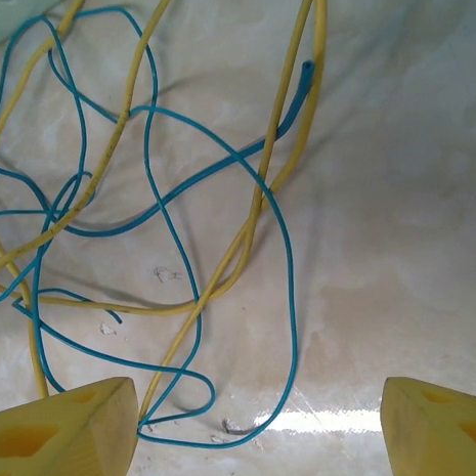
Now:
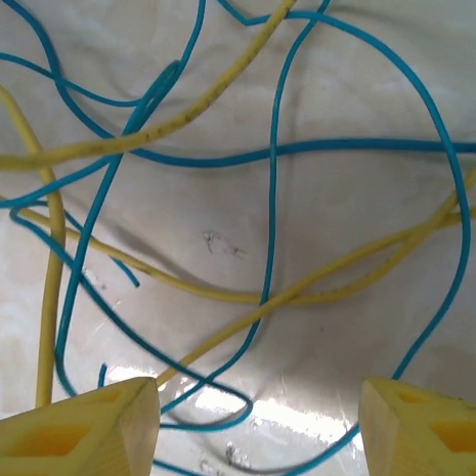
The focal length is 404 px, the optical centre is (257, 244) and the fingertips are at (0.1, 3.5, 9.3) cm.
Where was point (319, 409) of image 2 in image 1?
[268, 371]
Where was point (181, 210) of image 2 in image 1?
[137, 261]
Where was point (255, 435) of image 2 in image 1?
[235, 404]
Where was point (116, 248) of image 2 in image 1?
[107, 303]
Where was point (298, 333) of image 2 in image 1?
[230, 317]
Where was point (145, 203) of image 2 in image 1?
[116, 266]
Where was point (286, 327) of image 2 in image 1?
[222, 315]
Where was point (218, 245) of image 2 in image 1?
[164, 275]
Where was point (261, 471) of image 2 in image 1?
[248, 430]
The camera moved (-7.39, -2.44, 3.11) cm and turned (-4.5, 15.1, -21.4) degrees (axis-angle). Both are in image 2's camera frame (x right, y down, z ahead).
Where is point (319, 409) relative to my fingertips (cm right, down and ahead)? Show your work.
Same point in image 1: (268, 371)
Lens distortion: small
Without the rotation = (268, 371) rotated by (4.5, -15.1, 21.4) degrees = (120, 317)
Shift in x = 120 − 319 = -199 px
Pixels from centre = 120 − 257 = -137 px
Depth = (focal length × move right − pixels from centre × move ahead) ÷ shift = (404 × (-7.39) − (-137) × 3.11) ÷ (-199) = (-2985.56 − (-426.07)) ÷ (-199) = -2559.49 ÷ (-199) = 12.9 cm
Right of the camera = (x − centre x) × depth ÷ focal length = (319 − 257) × 12.9 ÷ 404 = 2.0 cm
Down from the camera = (y − centre y) × depth ÷ focal length = (409 − 244) × 12.9 ÷ 404 = 5.3 cm
From the fingertips = (right, down, depth) − fingertips = (2.0, 5.3, 12.9) − (0.1, 3.5, 9.3) = (1.9, 1.8, 3.6) cm
Between the fingers? no
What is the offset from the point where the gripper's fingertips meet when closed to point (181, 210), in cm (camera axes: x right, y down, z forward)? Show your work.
Same point in image 1: (137, 261)
Lens distortion: small
Without the rotation = (137, 261) rotated by (4.5, -15.1, 21.4) degrees = (19, 158)
Shift in x = 19 − 181 = -162 px
Pixels from centre = 19 − 257 = -238 px
Depth = (focal length × move right − pixels from centre × move ahead) ÷ shift = (404 × (-7.39) − (-238) × 3.11) ÷ (-162) = (-2985.56 − (-740.18)) ÷ (-162) = -2245.38 ÷ (-162) = 13.9 cm
Right of the camera = (x − centre x) × depth ÷ focal length = (181 − 257) × 13.9 ÷ 404 = -2.6 cm
Down from the camera = (y − centre y) × depth ÷ focal length = (210 − 244) × 13.9 ÷ 404 = -1.2 cm
From the fingertips = (right, down, depth) − fingertips = (-2.6, -1.2, 13.9) − (0.1, 3.5, 9.3) = (-2.7, -4.7, 4.6) cm
Between the fingers? no
